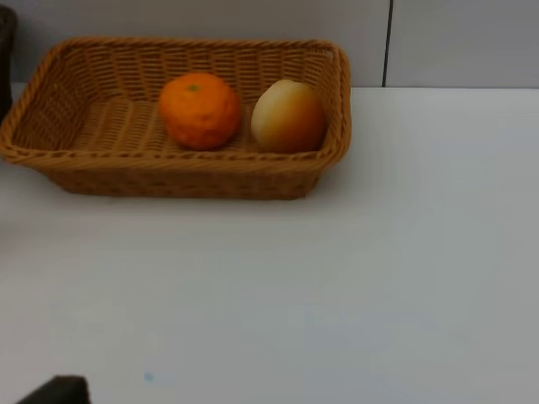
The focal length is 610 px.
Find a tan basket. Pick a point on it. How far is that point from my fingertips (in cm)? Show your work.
Where the fingertips would meet: pixel (327, 401), depth ≈ 12.0 cm
Tan basket: pixel (175, 180), depth ≈ 52.8 cm
Forward = object depth − fingertip depth = 52.8 − 12.0 = 40.8 cm
Right of the fingertips ≈ -11.6 cm
Down from the fingertips ≈ -8.7 cm
Distance = √(forward² + right² + down²) = √(40.8² + (-11.6)² + (-8.7)²) = 43.3 cm
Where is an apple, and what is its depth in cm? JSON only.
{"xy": [287, 115], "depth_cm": 52.5}
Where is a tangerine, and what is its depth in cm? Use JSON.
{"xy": [199, 110], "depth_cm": 55.6}
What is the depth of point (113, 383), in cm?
42.8
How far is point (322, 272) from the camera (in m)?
0.50
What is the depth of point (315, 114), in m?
0.54
